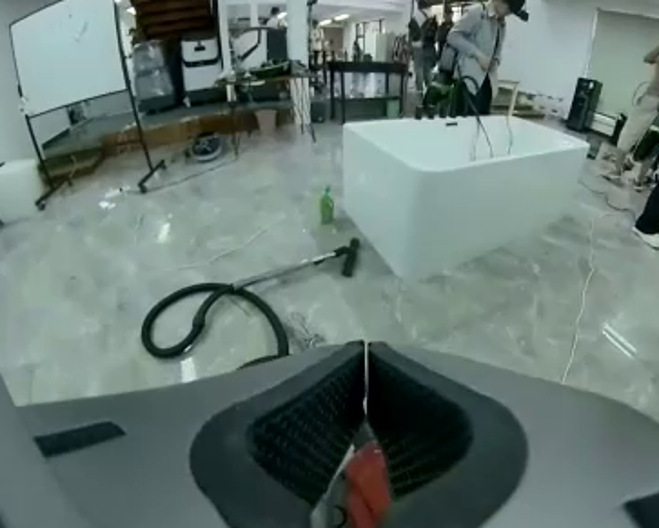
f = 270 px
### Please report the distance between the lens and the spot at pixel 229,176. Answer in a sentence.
The range from the camera to the spot at pixel 229,176 is 2.27 metres.

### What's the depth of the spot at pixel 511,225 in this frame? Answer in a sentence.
From the lens, the spot at pixel 511,225 is about 1.30 metres away.

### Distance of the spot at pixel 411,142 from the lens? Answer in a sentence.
Looking through the camera, the spot at pixel 411,142 is about 1.51 metres away.

